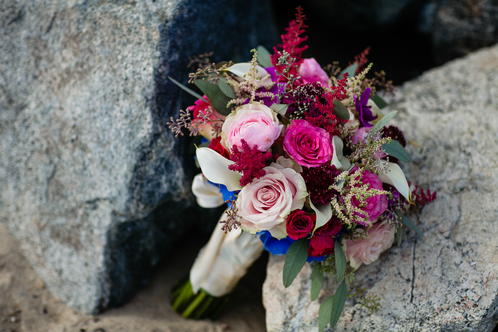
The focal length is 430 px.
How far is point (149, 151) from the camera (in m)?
0.573
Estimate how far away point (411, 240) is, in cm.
55.1
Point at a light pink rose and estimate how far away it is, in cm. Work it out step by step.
Position in the image: (271, 198)
Edge pixels: (240, 224), (300, 174)
Size in pixels = sqrt((300 - 240)^2 + (224 - 174)^2) = 78 px
Actual size: about 7.6 cm
Depth = focal length * actual size / size in pixels = 430 * 7.6 / 78 = 41.9 cm
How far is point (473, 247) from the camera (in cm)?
52.1
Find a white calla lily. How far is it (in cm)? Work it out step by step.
Position in the image: (218, 168)
Edge pixels: (196, 149), (240, 189)
Size in pixels = sqrt((240 - 196)^2 + (189 - 149)^2) = 59 px
Actual size: about 6.0 cm
Depth = focal length * actual size / size in pixels = 430 * 6.0 / 59 = 43.7 cm
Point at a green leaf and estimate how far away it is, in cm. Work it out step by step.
Position in the image: (294, 260)
Edge pixels: (285, 287), (304, 237)
Size in pixels = sqrt((304 - 285)^2 + (287 - 237)^2) = 53 px
Actual size: about 5.7 cm
Depth = focal length * actual size / size in pixels = 430 * 5.7 / 53 = 46.2 cm
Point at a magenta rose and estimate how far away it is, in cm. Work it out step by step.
Position in the image: (371, 202)
Edge pixels: (368, 170), (368, 224)
Size in pixels = 224 - 170 = 54 px
Actual size: about 5.6 cm
Depth = focal length * actual size / size in pixels = 430 * 5.6 / 54 = 44.6 cm
